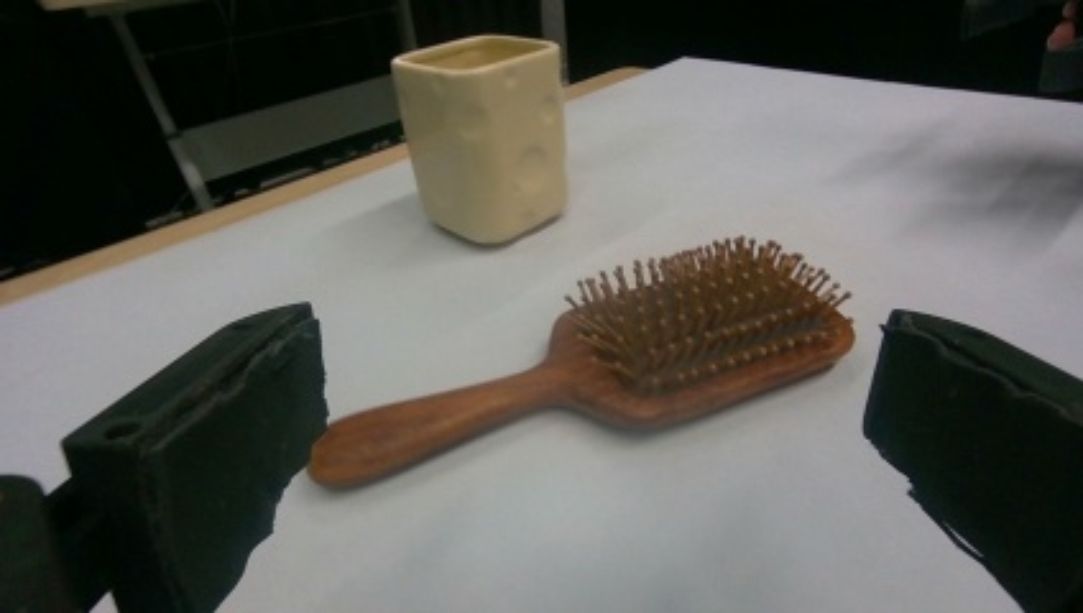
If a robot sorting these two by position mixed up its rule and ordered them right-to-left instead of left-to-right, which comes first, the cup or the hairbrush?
the hairbrush

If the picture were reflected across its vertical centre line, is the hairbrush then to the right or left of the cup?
left

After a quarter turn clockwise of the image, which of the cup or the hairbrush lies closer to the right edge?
the cup

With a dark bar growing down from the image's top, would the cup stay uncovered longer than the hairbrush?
no

